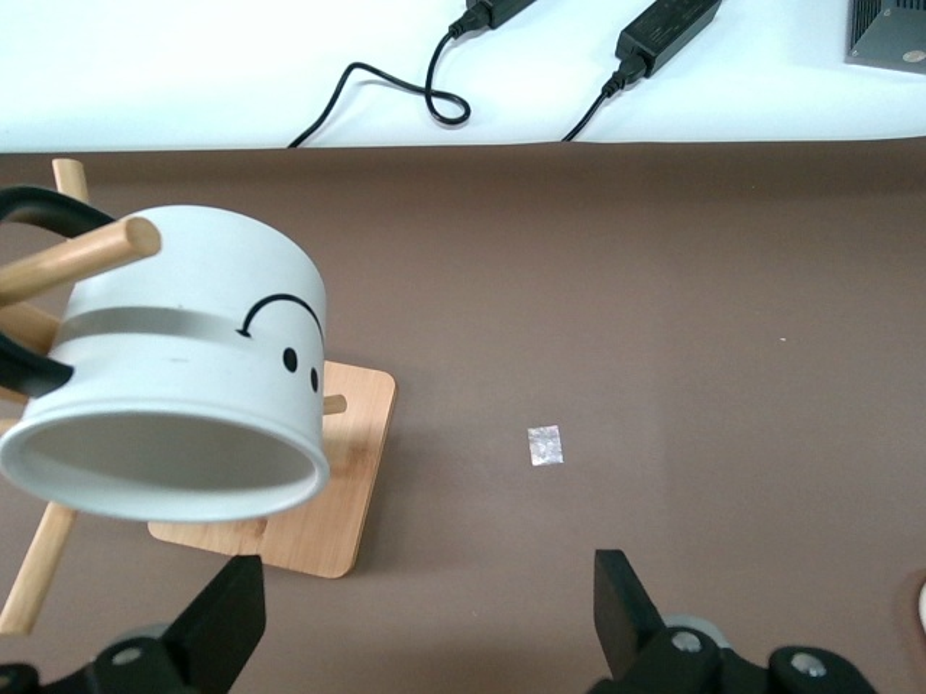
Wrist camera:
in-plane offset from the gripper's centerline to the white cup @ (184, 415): left by 6.7 centimeters; up by 4.6 centimeters
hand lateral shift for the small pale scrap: right by 7.0 centimeters
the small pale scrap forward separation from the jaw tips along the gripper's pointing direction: 27.4 centimeters
